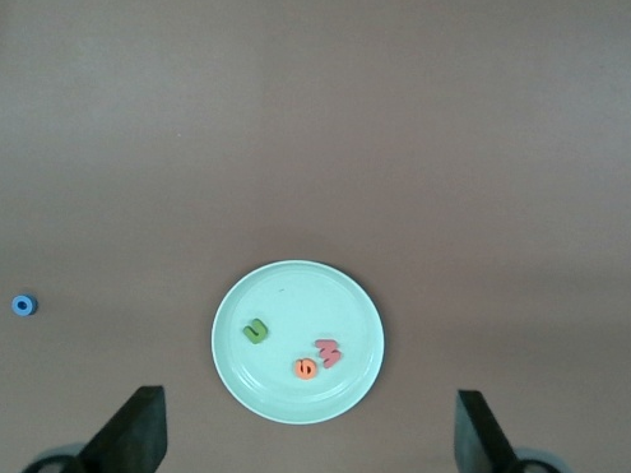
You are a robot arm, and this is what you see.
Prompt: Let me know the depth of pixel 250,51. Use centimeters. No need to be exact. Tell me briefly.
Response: Close to 55 centimeters.

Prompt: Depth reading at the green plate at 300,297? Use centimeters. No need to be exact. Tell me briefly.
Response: 58 centimeters.

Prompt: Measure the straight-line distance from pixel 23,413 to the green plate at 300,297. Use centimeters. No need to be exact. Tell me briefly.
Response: Looks like 38 centimeters.

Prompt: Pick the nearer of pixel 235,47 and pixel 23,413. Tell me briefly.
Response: It looks like pixel 235,47 is nearer.

